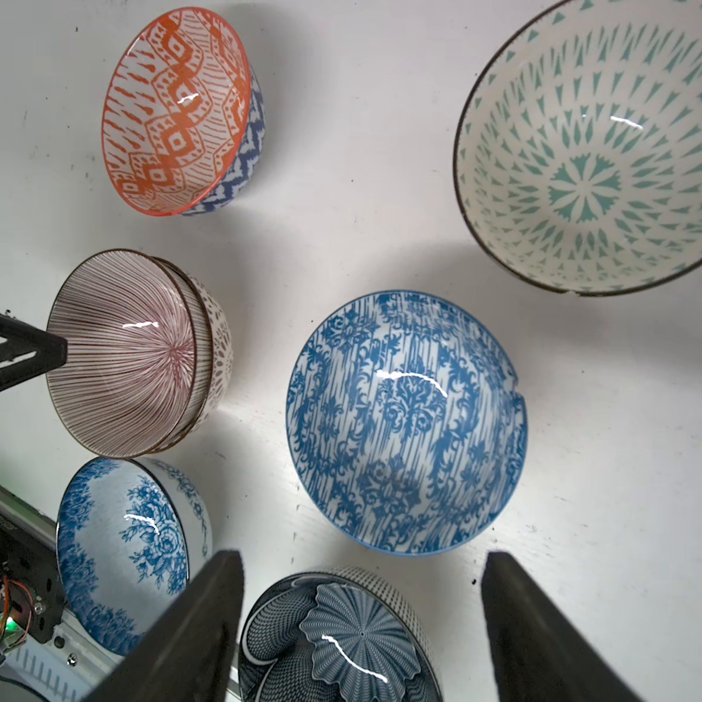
**How far is the blue-white damask bowl located at x=403, y=419 displaced sideways from the gripper fingers?**
2.8 cm to the right

**How far past the fingertips, in the pointing direction, is the blue-white damask bowl located at x=403, y=419?**
approx. 12.9 cm

